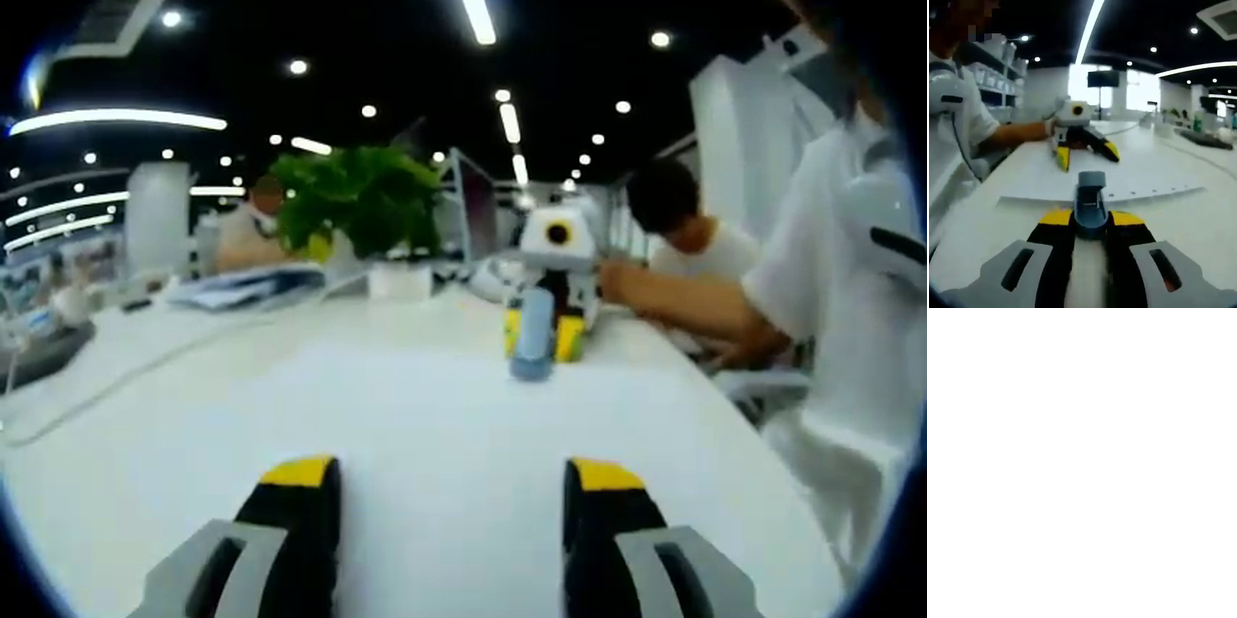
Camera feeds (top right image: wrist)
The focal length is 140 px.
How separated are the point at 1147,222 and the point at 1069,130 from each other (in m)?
0.26

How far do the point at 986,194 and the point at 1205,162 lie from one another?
0.46 m

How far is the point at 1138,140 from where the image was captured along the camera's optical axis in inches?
18.02

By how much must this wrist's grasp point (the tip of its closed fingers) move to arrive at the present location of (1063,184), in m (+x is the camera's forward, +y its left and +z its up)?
(0.060, 0.044, 0.009)

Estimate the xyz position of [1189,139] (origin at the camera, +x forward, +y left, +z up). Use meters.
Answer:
(0.484, -0.489, 0.063)

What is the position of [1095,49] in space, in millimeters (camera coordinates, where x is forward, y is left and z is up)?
(3151, -336, 3065)

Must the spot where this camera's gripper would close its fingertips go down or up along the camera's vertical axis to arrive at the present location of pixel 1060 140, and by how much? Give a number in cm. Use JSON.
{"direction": "up", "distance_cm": 8.0}

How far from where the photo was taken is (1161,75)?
395.3 centimetres

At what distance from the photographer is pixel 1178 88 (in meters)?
4.07

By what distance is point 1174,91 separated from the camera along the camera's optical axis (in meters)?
4.13

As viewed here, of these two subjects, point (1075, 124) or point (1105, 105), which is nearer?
point (1075, 124)

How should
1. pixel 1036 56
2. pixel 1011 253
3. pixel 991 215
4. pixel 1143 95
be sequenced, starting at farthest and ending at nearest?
pixel 1143 95, pixel 1036 56, pixel 991 215, pixel 1011 253

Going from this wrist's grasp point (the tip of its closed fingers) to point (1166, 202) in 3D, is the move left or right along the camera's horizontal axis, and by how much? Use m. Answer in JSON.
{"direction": "right", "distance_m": 0.086}

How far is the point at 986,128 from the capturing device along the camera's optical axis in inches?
15.04

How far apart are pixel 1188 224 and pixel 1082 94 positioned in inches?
176.67

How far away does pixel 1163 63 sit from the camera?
320.3 cm

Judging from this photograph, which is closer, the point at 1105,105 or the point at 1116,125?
the point at 1116,125

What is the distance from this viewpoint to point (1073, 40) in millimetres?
2612

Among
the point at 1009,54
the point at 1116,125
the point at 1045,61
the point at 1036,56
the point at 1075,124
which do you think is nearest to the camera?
the point at 1075,124

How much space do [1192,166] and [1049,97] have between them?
4441mm

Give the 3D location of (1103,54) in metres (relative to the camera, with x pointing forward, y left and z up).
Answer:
(3.221, -0.567, 2.918)

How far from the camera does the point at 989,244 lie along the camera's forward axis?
0.08 metres

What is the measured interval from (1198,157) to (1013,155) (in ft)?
1.62

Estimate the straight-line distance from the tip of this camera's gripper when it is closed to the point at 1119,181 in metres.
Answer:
0.08

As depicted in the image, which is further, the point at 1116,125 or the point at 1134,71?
the point at 1134,71

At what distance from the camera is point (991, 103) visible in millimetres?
1705

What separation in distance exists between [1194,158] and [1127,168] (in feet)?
0.73
